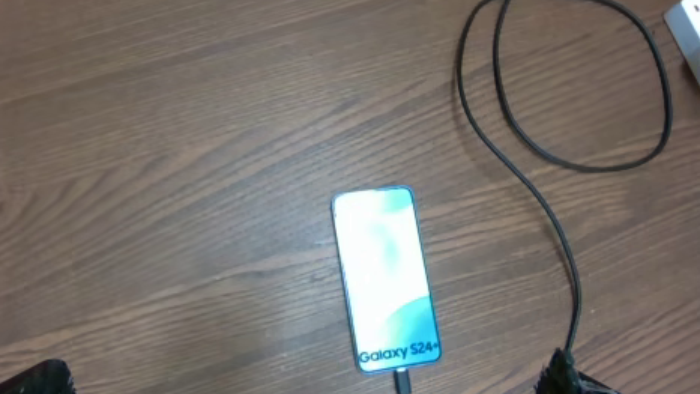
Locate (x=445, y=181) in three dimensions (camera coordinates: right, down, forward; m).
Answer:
(0.089, -0.015, 0.473)

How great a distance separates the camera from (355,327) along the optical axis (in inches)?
16.63

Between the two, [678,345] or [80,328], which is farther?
[678,345]

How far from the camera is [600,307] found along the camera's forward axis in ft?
1.542

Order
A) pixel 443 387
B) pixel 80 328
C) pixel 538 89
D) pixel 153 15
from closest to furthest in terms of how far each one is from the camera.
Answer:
pixel 80 328
pixel 443 387
pixel 153 15
pixel 538 89

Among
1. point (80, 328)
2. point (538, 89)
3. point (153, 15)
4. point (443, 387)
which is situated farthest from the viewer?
point (538, 89)

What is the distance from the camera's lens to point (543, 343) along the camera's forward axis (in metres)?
0.453

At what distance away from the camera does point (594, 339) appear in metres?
0.462

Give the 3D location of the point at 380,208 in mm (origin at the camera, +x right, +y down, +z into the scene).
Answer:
(27, 11, 449)

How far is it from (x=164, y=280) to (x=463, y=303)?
0.268 m

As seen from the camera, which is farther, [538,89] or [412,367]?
[538,89]

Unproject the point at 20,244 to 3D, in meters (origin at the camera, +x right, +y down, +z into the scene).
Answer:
(-0.285, 0.041, 0.398)

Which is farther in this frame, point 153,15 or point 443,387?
point 153,15

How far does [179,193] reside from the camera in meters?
0.430

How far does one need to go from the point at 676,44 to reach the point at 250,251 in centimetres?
49.9

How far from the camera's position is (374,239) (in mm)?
442

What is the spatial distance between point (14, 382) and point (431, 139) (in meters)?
0.435

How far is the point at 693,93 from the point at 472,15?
24.7 cm

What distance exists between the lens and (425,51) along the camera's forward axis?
1.644ft

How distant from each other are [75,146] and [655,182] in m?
0.559

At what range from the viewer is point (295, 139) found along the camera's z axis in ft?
1.504

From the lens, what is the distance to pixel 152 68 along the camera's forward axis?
17.81 inches

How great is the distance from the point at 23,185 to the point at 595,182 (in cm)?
53.7
